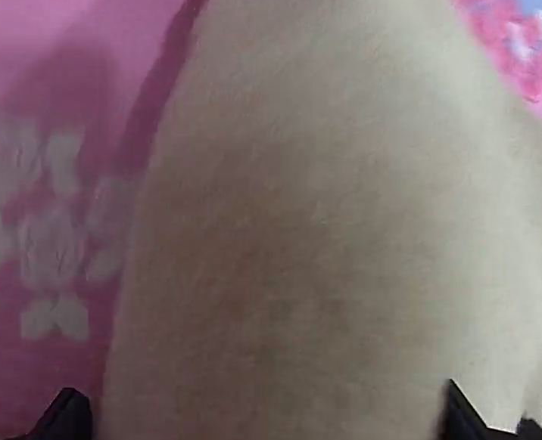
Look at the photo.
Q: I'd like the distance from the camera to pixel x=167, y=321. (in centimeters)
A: around 11.1 cm
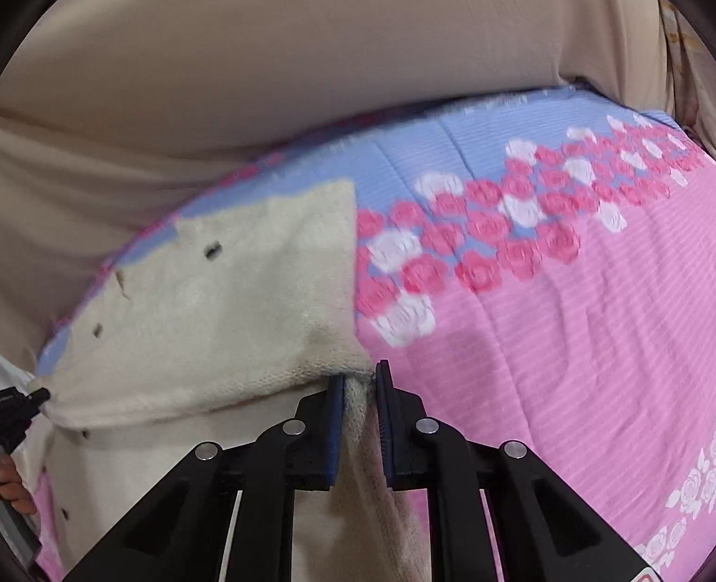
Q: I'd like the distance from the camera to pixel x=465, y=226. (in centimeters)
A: around 14.9 cm
